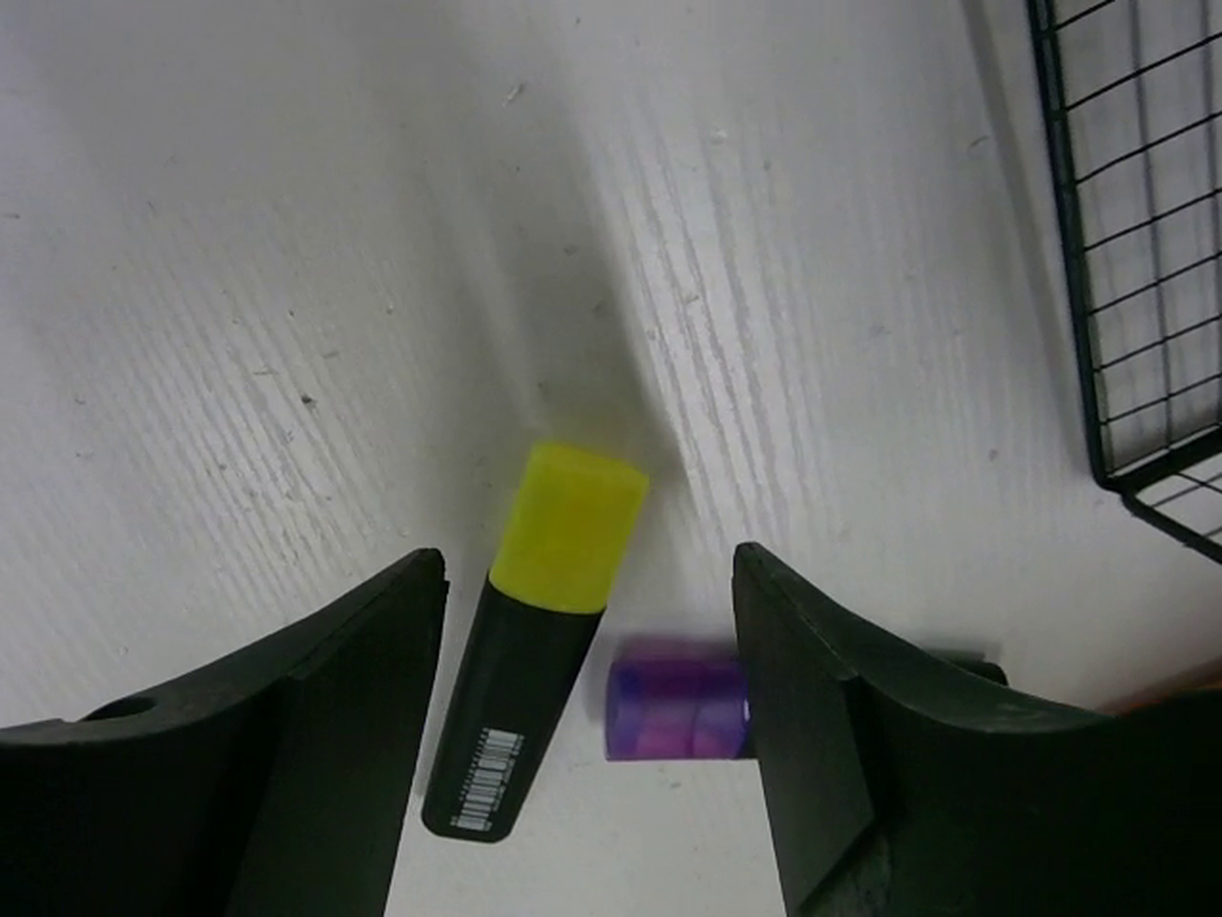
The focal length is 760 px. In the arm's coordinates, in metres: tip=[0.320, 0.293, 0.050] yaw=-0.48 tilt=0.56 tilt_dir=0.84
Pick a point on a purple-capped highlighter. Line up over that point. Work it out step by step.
Purple-capped highlighter: pixel (673, 707)
Spot straight below the gripper: (584, 544)
Error right in the picture ≈ 0.020 m
Error up in the picture ≈ -0.045 m
Picture right, in the arm's axes = (cos(yaw), sin(yaw)) = (cos(-0.48), sin(-0.48)) = (0.887, -0.462)
Picture up, in the arm's axes = (-sin(yaw), cos(yaw)) = (0.462, 0.887)
Move = error right × picture right + error up × picture up = 0.020 × (0.887, -0.462) + (-0.045) × (0.462, 0.887) = (-0.003, -0.049) m
Target = tip + move = (0.320, 0.293) + (-0.003, -0.049) = (0.317, 0.244) m
Distance to move = √((-0.003)² + (-0.049)²) = 0.049 m
Lined up before the move (within 0.02 m)? 0.049 ≥ 0.02, so no
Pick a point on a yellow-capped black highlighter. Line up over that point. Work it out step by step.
Yellow-capped black highlighter: pixel (579, 501)
Spot straight below the gripper: (584, 544)
Error right in the picture ≈ 0.000 m
Error up in the picture ≈ 0.009 m
Picture right, in the arm's axes = (cos(yaw), sin(yaw)) = (cos(-0.48), sin(-0.48)) = (0.887, -0.462)
Picture up, in the arm's axes = (-sin(yaw), cos(yaw)) = (0.462, 0.887)
Move = error right × picture right + error up × picture up = 0.000 × (0.887, -0.462) + 0.009 × (0.462, 0.887) = (0.004, 0.008) m
Target = tip + move = (0.320, 0.293) + (0.004, 0.008) = (0.324, 0.301) m
Distance to move = √(0.004² + 0.008²) = 0.009 m
Lined up before the move (within 0.02 m)? 0.009 < 0.02, so yes
